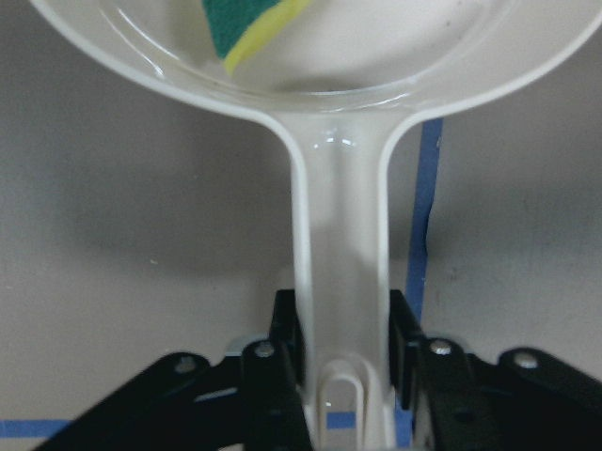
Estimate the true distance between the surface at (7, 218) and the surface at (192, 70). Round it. ~11 cm
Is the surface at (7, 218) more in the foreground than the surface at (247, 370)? no
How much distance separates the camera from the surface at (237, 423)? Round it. ~11 cm
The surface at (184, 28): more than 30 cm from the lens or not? no
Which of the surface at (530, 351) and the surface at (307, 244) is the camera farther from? the surface at (307, 244)
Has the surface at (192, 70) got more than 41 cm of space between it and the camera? no
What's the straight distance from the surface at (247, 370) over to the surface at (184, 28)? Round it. ~13 cm
